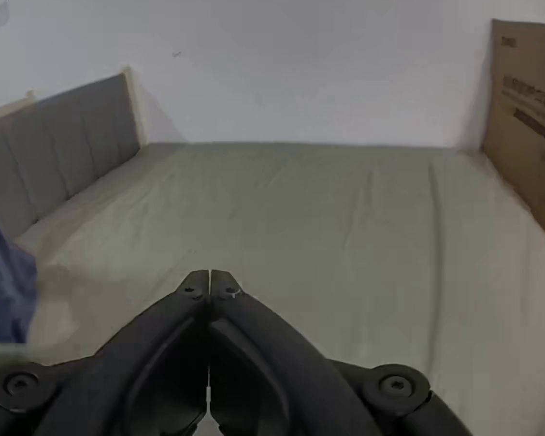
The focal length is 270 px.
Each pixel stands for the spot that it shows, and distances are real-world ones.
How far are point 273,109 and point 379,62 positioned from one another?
437mm

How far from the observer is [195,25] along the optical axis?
0.83 m

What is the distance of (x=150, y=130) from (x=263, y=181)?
2.322 ft

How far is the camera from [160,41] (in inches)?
35.01

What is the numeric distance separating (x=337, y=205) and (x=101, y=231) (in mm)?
625

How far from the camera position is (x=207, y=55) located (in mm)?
903

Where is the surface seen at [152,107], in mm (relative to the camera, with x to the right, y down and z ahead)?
(-538, -496, 1083)

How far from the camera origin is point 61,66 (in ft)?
3.36

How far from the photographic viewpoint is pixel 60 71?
1.04 meters

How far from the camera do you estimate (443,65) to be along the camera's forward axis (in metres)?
0.76

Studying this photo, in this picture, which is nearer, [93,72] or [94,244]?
[94,244]

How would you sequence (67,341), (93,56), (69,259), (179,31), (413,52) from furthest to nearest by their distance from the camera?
(93,56)
(179,31)
(413,52)
(69,259)
(67,341)

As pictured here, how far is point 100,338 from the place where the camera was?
39.2 centimetres

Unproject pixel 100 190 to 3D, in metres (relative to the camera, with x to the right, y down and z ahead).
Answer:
(-0.596, -0.077, 0.827)

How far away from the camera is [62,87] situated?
1108mm

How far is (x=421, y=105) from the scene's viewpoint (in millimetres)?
869

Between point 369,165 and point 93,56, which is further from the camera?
point 93,56

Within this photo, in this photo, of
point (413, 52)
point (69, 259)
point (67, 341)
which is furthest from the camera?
point (413, 52)

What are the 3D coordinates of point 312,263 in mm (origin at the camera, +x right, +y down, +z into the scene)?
(81, 92, 549)

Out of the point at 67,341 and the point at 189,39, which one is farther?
the point at 189,39

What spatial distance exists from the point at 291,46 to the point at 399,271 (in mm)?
789

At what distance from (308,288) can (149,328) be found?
1.476 feet

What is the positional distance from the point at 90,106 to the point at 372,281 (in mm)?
1051
